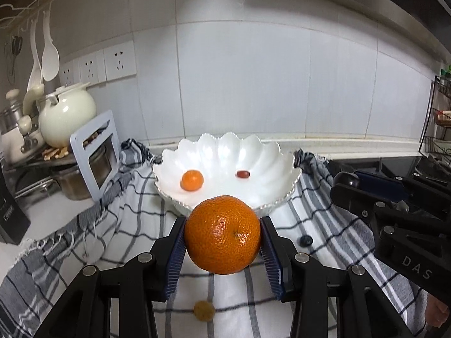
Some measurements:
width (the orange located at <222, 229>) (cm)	4.1
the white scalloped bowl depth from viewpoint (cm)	48.2
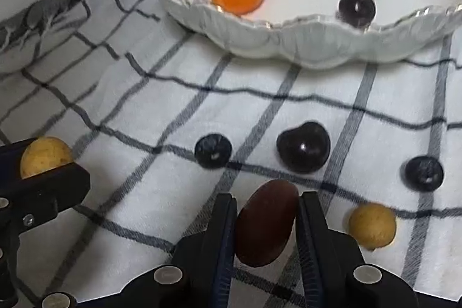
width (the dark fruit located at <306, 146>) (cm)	2.8
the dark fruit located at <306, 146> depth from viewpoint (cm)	19.4
